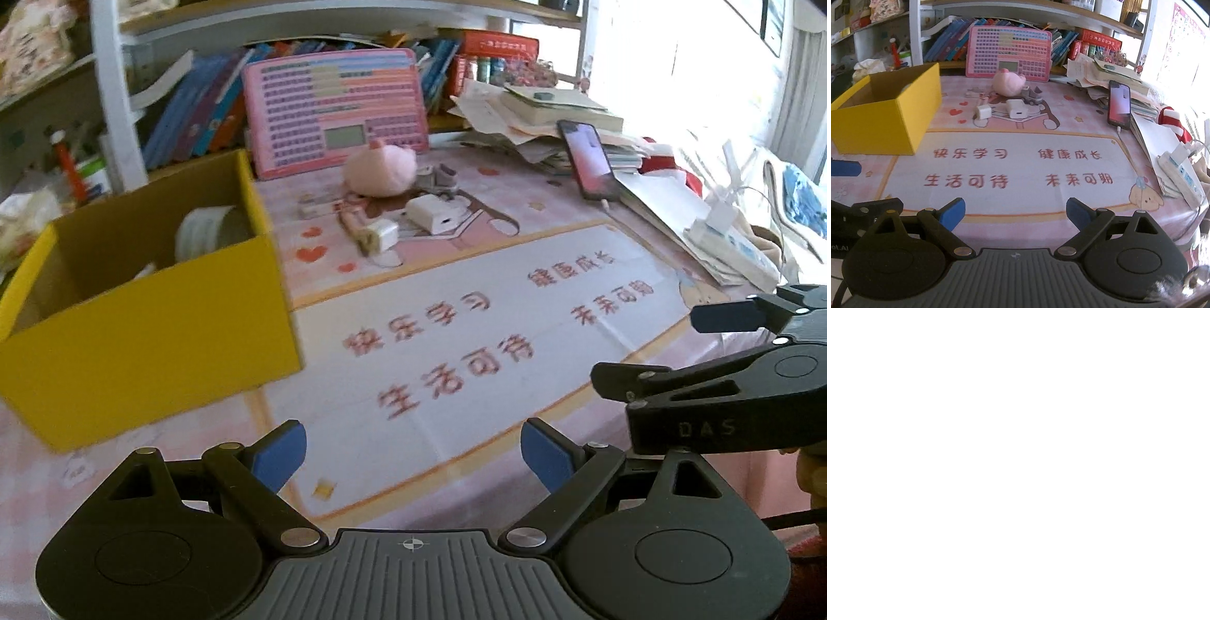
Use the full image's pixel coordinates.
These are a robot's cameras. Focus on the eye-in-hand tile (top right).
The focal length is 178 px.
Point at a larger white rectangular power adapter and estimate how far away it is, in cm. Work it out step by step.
Pixel: (1017, 108)
Edge pixels: (1007, 109), (1028, 108)
Span in the image = √((1028 − 1007)² + (109 − 108)²) = 21 px
Actual span ≈ 5.0 cm
Distance = focal length × actual span / span in the image = 178 × 5.0 / 21 = 42.4 cm
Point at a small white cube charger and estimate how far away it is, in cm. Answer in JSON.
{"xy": [983, 111], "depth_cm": 38.3}
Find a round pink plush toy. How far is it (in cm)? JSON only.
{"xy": [1008, 83], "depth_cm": 43.8}
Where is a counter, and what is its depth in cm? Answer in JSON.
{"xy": [1020, 166], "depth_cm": 30.4}
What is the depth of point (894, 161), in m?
0.279
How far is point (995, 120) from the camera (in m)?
0.400
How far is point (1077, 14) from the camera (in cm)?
49.6
